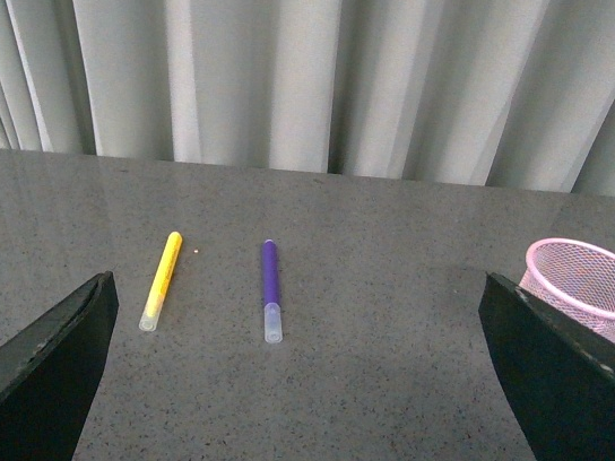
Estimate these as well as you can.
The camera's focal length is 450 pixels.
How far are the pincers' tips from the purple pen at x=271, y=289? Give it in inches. ~13.7 in
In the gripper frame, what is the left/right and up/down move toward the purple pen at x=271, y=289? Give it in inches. right 0.4 in and down 9.1 in
